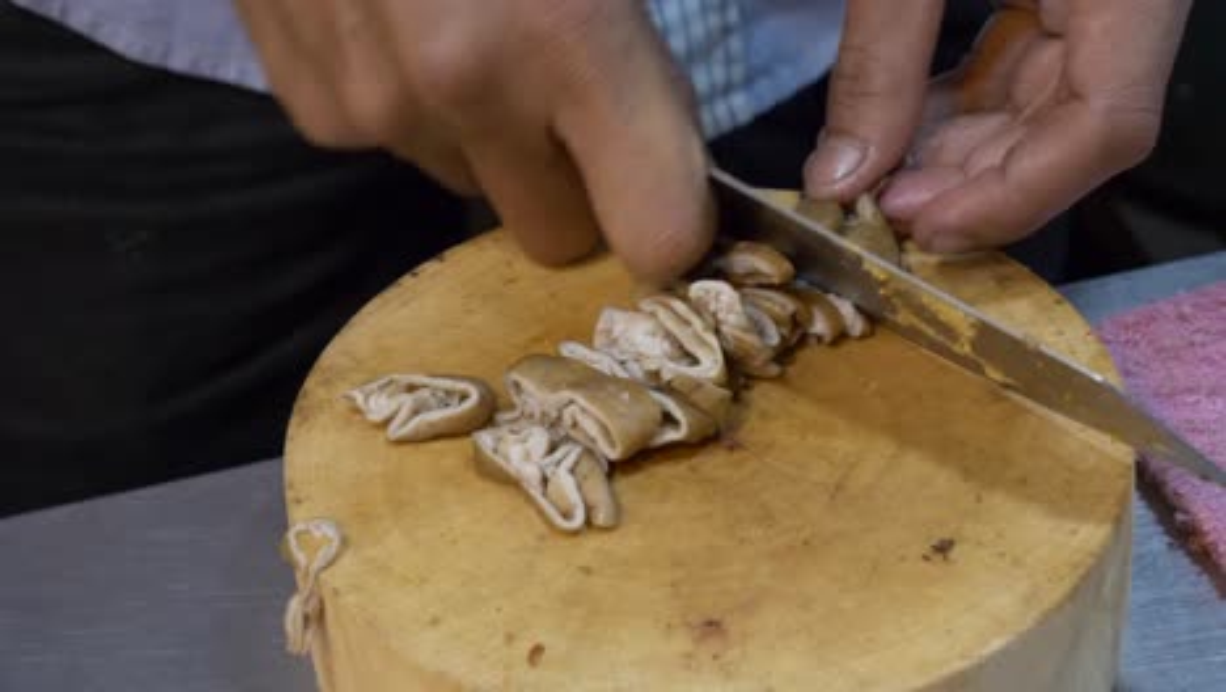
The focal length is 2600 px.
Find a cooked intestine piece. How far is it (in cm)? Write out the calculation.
Position in the image: (582, 404)
Edges: (506, 376), (656, 431)
Span in the image = √((656 − 506)² + (431 − 376)²) = 160 px
Physical span ≈ 4.8 cm
Distance from the camera = focal length × physical span / span in the image = 2600 × 4.8 / 160 = 78.0 cm
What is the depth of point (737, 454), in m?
0.793
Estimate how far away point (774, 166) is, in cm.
106.0
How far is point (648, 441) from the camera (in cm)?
78.2
